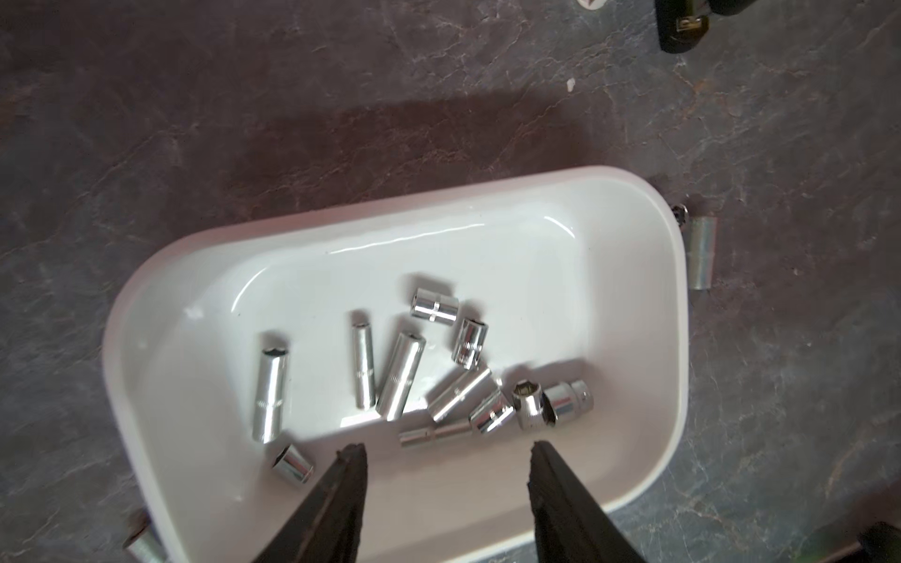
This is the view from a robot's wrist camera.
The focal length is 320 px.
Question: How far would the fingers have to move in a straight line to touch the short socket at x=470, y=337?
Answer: 9.9 cm

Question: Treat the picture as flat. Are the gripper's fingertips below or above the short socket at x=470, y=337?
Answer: below

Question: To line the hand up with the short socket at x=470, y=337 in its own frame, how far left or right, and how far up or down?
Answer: right 1.4 cm, down 2.8 cm

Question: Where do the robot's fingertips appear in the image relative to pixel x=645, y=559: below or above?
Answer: above

